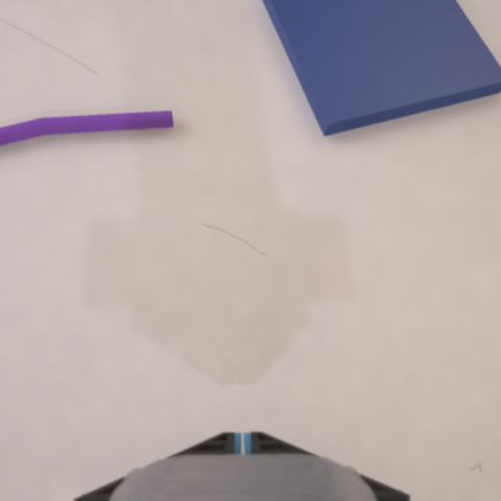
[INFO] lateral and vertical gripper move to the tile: Right: 0.060 metres, then up: 0.128 metres
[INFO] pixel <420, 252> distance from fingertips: 0.092 metres
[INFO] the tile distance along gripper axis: 0.077 metres
